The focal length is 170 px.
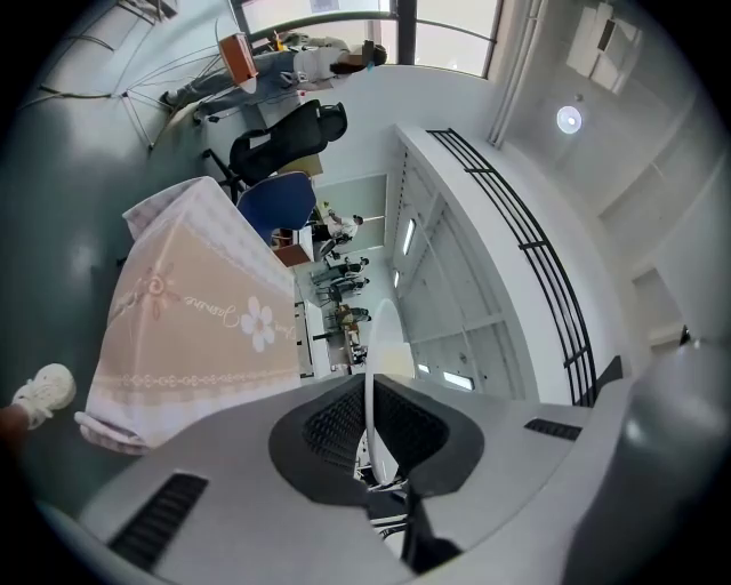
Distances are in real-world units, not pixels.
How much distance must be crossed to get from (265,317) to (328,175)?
397.4 cm

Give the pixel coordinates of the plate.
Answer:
(382, 342)

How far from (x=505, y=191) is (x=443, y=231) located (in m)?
1.19

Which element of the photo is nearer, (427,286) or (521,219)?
(521,219)

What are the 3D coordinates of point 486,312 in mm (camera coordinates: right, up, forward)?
(1617, -305, 2055)

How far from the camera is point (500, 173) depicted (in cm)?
226.7

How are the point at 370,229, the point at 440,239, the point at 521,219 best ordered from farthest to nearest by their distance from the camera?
the point at 370,229 → the point at 440,239 → the point at 521,219

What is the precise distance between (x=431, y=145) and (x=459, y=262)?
6.457 feet

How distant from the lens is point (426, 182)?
277.0cm

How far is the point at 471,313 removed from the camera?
2395 millimetres

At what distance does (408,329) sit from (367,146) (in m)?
5.09

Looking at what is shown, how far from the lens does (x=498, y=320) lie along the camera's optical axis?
1.60 meters

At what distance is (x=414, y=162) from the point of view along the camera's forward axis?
9.719 ft

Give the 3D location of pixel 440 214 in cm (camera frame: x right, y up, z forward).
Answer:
(121.1, 125.1, 257.6)

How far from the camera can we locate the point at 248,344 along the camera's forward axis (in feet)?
1.36

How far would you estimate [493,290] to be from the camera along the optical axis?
1537mm

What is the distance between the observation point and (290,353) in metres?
0.64

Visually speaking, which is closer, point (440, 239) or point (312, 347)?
point (312, 347)
